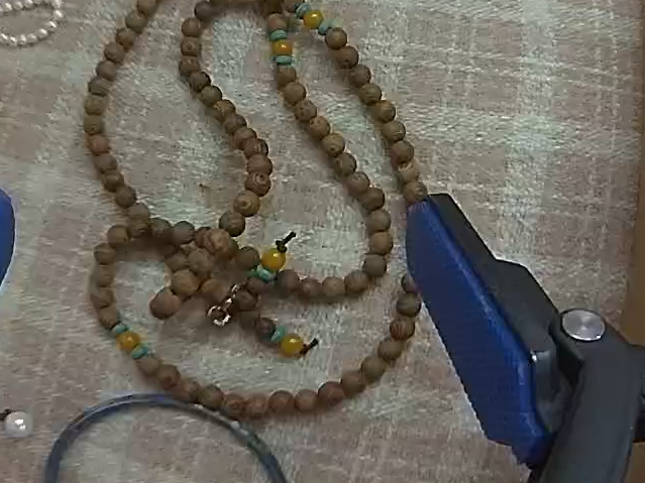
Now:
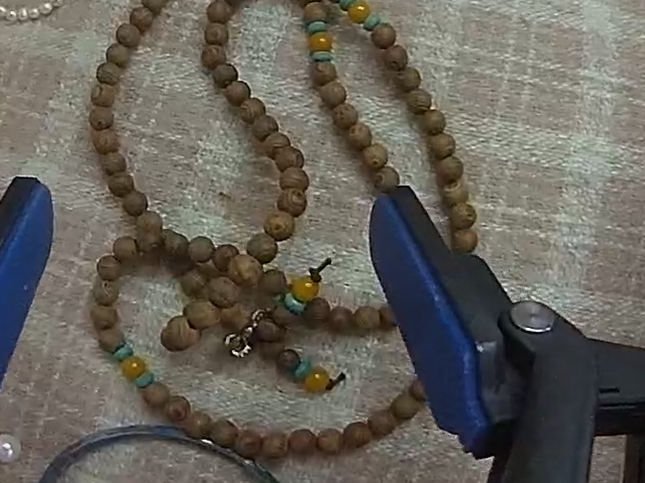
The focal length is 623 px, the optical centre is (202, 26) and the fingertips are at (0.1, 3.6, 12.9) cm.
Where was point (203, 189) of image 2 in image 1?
[185, 182]
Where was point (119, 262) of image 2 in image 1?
[114, 249]
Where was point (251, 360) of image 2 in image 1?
[233, 330]
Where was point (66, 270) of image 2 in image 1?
[67, 260]
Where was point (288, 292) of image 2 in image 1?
[259, 265]
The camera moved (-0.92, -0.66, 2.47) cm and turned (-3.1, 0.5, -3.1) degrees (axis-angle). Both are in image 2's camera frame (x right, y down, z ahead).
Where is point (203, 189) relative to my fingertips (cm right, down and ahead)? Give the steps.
In image 1: (185, 182)
Lens distortion: small
Corrected for the turn = (185, 182) rotated by (3.1, -0.5, 3.1) degrees = (172, 145)
Disparity in y = 145 − 189 = -44 px
Pixels from centre = 145 − 26 = 119 px
Depth = (focal length × move down − pixels from centre × move ahead) / disparity = (623 × (-0.66) − 119 × 2.47) / (-44) = (-411.18 − 293.93) / (-44) = -705.11 / (-44) = 16.0 cm
Right of the camera = (x − centre x) × depth / focal length = (203 − 202) × 16.0 / 623 = 0.0 cm
Down from the camera = (y − centre y) × depth / focal length = (189 − 26) × 16.0 / 623 = 4.2 cm
Offset = (right, down, depth) − fingertips = (0.0, 4.2, 16.0) − (0.1, 3.6, 12.9) = (-0.1, 0.6, 3.1) cm
Would the fingertips close on that exact spot? no
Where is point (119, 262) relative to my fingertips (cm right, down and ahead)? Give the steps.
In image 1: (114, 249)
Lens distortion: large, but it mostly cancels out here
Corrected for the turn = (114, 249) rotated by (3.1, -0.5, 3.1) degrees = (99, 207)
Disparity in y = 207 − 262 = -55 px
Pixels from centre = 207 − 26 = 181 px
Depth = (focal length × move down − pixels from centre × move ahead) / disparity = (623 × (-0.66) − 181 × 2.47) / (-55) = (-411.18 − 447.07) / (-55) = -858.25 / (-55) = 15.6 cm
Right of the camera ≈ -2.2 cm
Down from the camera ≈ 6.3 cm
Offset = (right, down, depth) − fingertips = (-2.2, 6.3, 15.6) − (0.1, 3.6, 12.9) = (-2.3, 2.7, 2.7) cm
Would the fingertips close on that exact spot? no
